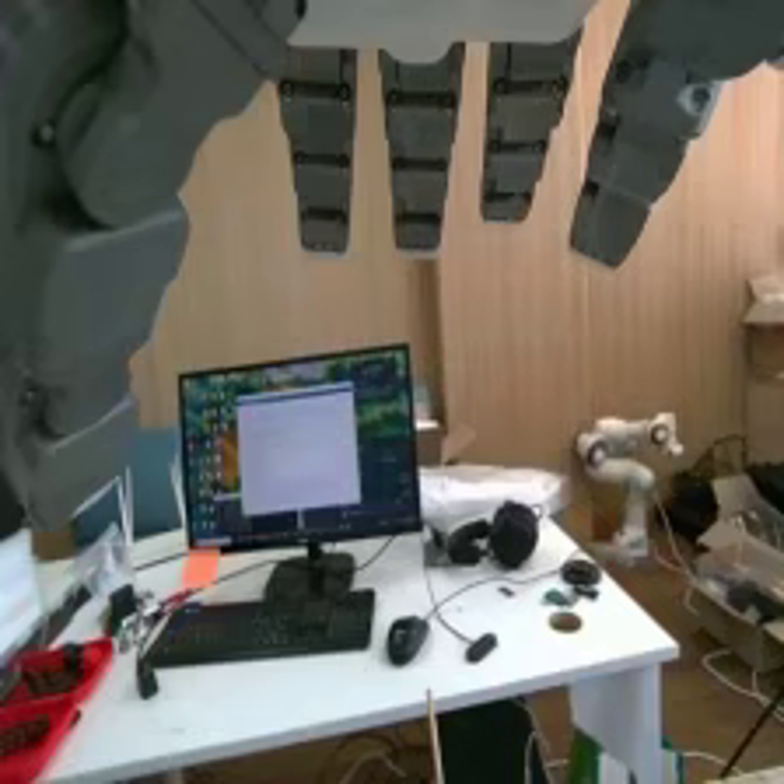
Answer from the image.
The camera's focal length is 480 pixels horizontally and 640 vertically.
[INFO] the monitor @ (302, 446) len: 53.6 cm
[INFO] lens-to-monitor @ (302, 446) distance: 108.7 cm
